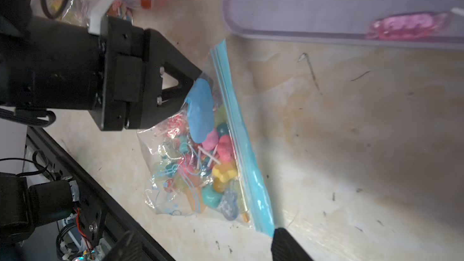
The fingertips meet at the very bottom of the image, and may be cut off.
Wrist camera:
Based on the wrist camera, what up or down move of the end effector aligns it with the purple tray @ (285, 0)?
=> 95 millimeters up in the tool frame.
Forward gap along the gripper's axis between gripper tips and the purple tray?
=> About 149 millimeters along the axis.
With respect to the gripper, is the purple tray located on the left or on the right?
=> From what I can see, right.
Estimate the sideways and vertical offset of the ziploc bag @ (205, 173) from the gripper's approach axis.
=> Move 2 millimeters to the left and 55 millimeters down.
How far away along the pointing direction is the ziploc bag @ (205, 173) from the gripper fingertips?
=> 115 millimeters along the approach axis.
